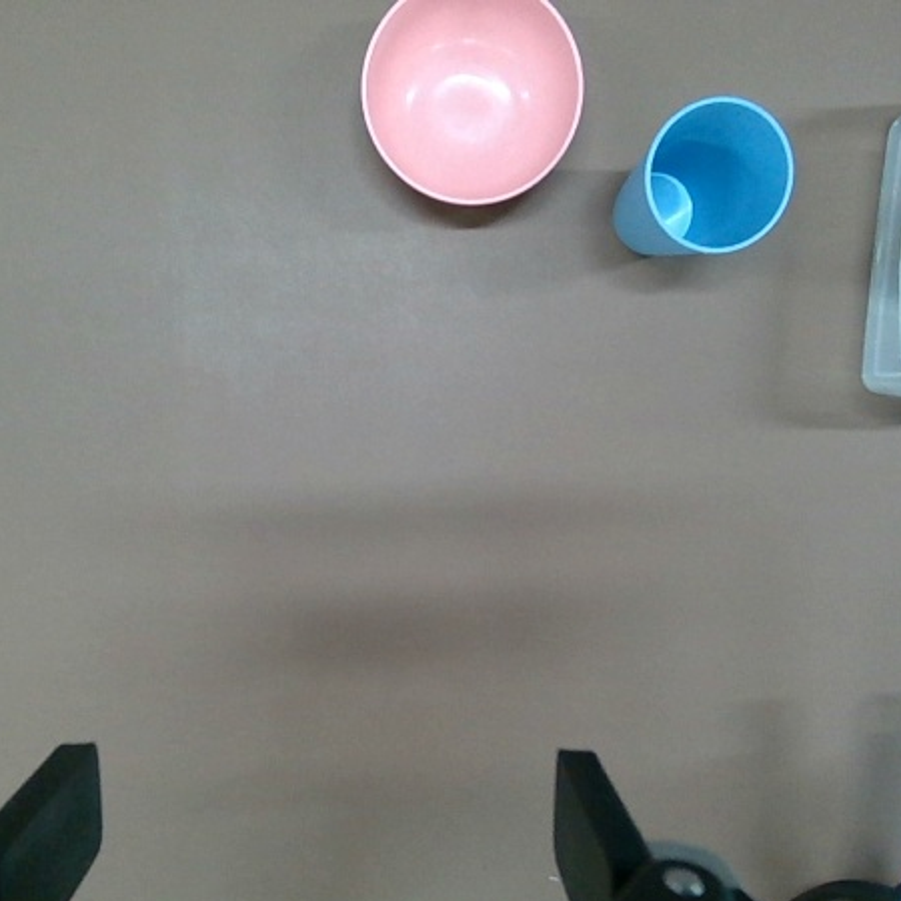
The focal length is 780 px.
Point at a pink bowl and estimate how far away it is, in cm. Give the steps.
Position in the image: (471, 81)
Edges: (363, 102), (581, 102)
Size in pixels = 581 - 363 = 218 px
Real size: about 13.3 cm
Distance = focal length * real size / size in pixels = 780 * 13.3 / 218 = 47.6 cm
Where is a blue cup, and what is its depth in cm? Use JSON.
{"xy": [711, 185], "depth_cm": 49.3}
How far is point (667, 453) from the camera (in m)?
0.551
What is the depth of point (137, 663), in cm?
56.9
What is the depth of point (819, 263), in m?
0.534
